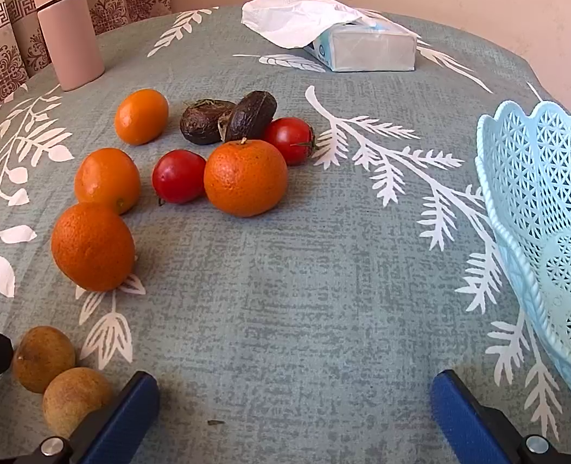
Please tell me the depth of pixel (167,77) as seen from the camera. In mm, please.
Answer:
295mm.
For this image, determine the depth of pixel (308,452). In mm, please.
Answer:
89mm.
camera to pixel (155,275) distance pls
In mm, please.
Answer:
139mm.
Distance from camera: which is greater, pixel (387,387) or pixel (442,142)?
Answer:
Pixel (442,142).
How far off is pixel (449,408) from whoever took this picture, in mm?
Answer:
84mm.
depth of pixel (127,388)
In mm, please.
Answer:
87mm.
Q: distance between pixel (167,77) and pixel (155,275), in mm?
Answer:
242mm.
